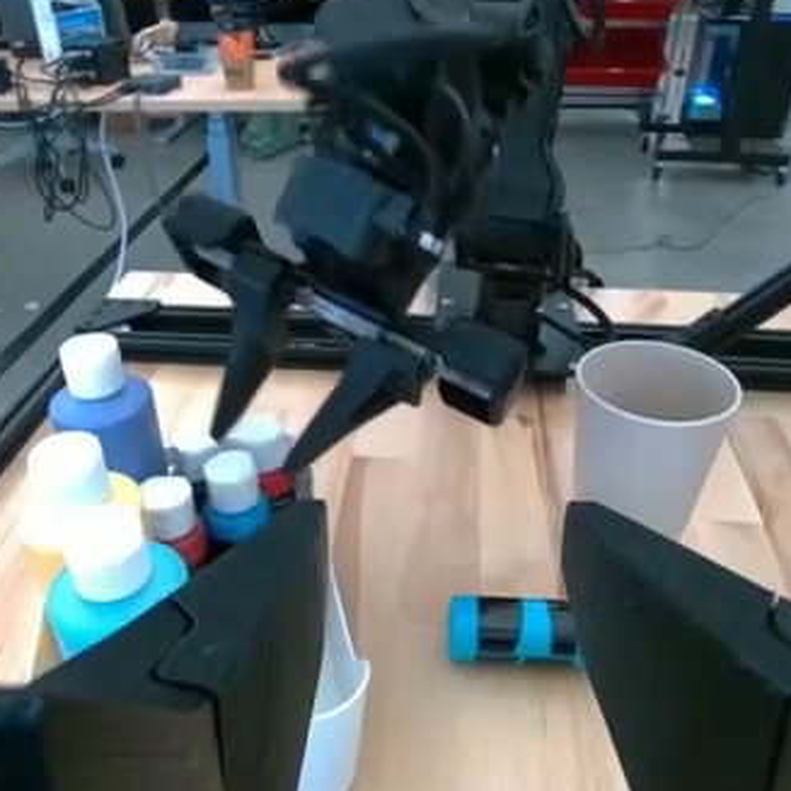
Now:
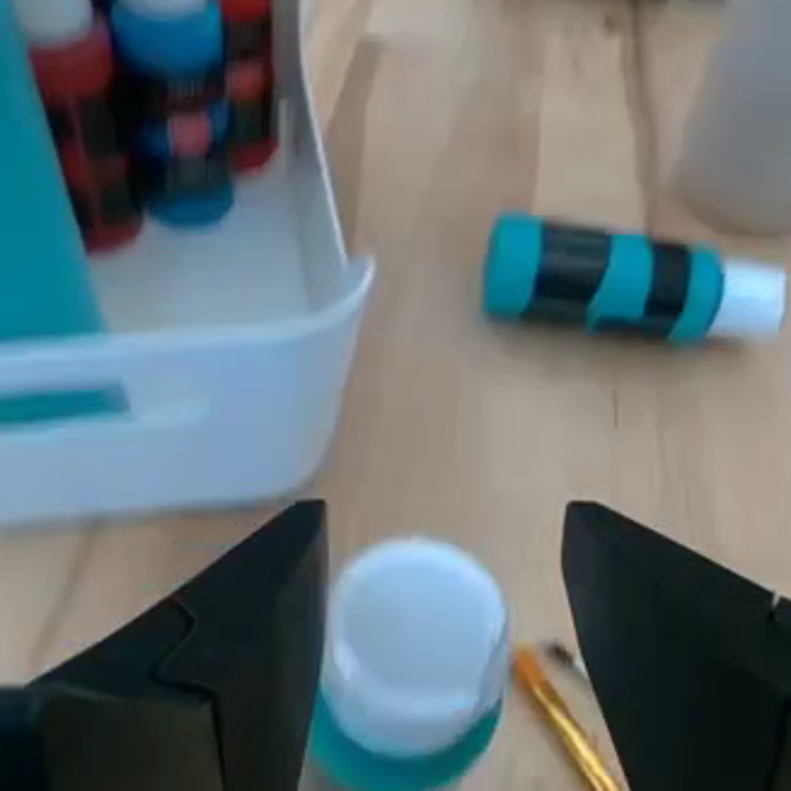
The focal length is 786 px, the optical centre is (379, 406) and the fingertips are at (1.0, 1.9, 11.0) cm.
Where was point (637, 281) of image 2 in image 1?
[542, 635]
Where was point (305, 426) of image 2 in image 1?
[336, 770]
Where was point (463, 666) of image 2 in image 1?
out of view
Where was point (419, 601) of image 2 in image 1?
out of view
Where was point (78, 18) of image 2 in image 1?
[189, 522]
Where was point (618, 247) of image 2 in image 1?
[527, 614]
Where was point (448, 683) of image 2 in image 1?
out of view
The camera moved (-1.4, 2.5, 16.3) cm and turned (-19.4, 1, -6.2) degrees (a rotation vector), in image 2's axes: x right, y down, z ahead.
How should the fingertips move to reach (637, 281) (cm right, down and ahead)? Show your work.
In image 1: (542, 635)
Lens distortion: small
With the camera's turn undone = (542, 635) rotated by (19.4, -1, 6.2) degrees = (511, 378)
Shift in x = 511 - 637 = -126 px
Pixels from centre = 511 - 379 = 132 px
Depth = (focal length * move right - pixels from centre * move ahead) / shift = (786 * (-1.4) - 132 * 16.3) / (-126) = (-1100.4 - 2151.6) / (-126) = -3252 / (-126) = 25.8 cm
Right of the camera = (x - centre x) * depth / focal length = (637 - 379) * 25.8 / 786 = 8.5 cm
Down from the camera = (y - centre y) * depth / focal length = (281 - 406) * 25.8 / 786 = -4.1 cm
Offset = (right, down, depth) - fingertips = (8.5, -4.1, 25.8) - (1.0, 1.9, 11.0) = (7.5, -6.0, 14.8) cm
Would closing now pinch that exact spot? no
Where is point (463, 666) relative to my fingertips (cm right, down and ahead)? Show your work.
In image 1: out of view, so can't triangulate
Depth ≈ 11.1 cm
Right of the camera = (x - centre x) * depth / focal length = (463 - 379) * 11.1 / 786 = 1.2 cm
Down from the camera = (y - centre y) * depth / focal length = (666 - 406) * 11.1 / 786 = 3.7 cm
Offset = (right, down, depth) - fingertips = (1.2, 3.7, 11.1) - (1.0, 1.9, 11.0) = (0.2, 1.8, 0.1) cm
Would closing now pinch that exact spot? maybe
